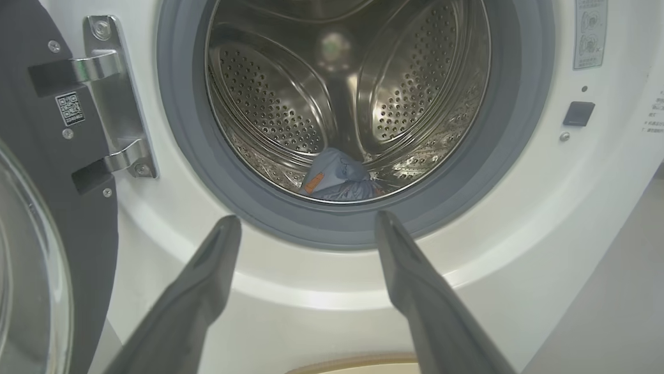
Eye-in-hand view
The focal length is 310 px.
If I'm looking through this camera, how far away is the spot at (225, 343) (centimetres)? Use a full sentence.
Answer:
In camera coordinates, the spot at (225, 343) has a depth of 40.5 centimetres.
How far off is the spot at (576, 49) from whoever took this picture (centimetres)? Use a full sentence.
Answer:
Relative to the camera, the spot at (576, 49) sits at a depth of 25.8 centimetres.
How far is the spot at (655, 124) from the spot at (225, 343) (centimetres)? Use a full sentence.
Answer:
A straight line from the spot at (655, 124) to the spot at (225, 343) would be 51.6 centimetres long.
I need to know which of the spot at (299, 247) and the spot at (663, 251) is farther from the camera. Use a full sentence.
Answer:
When the spot at (299, 247) and the spot at (663, 251) are compared by camera distance, the farther is the spot at (663, 251).
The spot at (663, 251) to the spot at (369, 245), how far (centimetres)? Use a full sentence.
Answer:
The real-world distance between the spot at (663, 251) and the spot at (369, 245) is approximately 99.9 centimetres.
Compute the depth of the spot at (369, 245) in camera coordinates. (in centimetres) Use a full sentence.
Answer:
From the lens, the spot at (369, 245) is about 35.2 centimetres away.
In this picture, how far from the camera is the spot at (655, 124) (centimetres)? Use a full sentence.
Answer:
The spot at (655, 124) lies at roughly 27.4 centimetres from the camera.
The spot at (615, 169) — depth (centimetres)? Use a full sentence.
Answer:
The spot at (615, 169) sits 29.5 centimetres from the camera.
